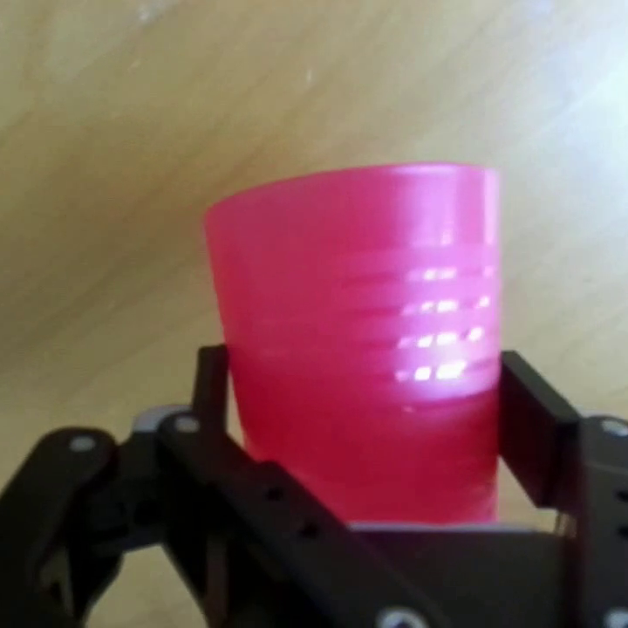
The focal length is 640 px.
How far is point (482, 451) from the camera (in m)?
0.142
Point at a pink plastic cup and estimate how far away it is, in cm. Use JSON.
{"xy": [356, 264], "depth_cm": 12.9}
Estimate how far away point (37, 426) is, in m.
0.264
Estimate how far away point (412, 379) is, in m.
0.133
